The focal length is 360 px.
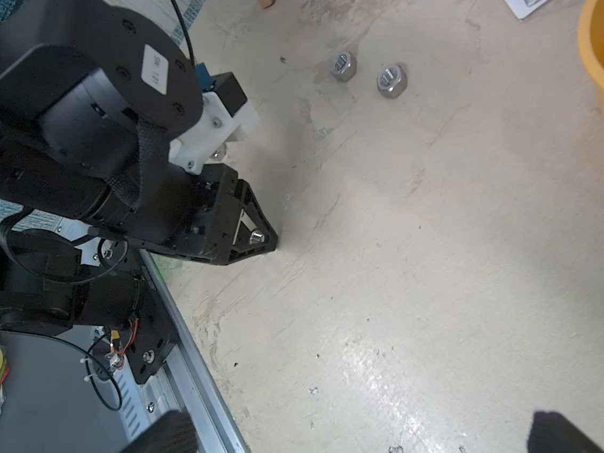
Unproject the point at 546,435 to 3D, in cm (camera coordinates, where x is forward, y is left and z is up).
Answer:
(8.0, -6.0, -4.8)

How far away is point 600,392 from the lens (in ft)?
0.58

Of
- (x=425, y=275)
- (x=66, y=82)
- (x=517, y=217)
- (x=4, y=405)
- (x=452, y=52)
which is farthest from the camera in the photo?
(x=4, y=405)

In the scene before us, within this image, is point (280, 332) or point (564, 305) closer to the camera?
point (564, 305)

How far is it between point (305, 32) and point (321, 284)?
0.911ft

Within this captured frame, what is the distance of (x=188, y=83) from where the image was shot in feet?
0.63

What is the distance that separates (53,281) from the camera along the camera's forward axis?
0.38 metres

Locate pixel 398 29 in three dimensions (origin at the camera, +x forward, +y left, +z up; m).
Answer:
(0.337, -0.095, 0.177)

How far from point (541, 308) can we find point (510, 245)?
0.140 feet

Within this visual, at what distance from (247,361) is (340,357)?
106mm

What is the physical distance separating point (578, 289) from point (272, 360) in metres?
0.25

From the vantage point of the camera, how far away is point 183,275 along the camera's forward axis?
0.46 m

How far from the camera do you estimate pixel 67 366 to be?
0.56m

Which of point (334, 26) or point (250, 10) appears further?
point (250, 10)

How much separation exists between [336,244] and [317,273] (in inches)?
1.19

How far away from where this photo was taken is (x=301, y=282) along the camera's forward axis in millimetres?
338

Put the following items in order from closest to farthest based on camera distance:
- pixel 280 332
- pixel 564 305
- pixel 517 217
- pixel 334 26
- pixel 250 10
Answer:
pixel 564 305 < pixel 517 217 < pixel 280 332 < pixel 334 26 < pixel 250 10

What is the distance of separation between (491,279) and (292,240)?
0.620 ft

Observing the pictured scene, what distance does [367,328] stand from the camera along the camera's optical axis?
0.928 feet

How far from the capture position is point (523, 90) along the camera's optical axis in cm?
24.5

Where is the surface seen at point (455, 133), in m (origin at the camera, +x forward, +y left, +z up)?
(0.273, -0.124, 0.069)

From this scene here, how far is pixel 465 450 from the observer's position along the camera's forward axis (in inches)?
8.52
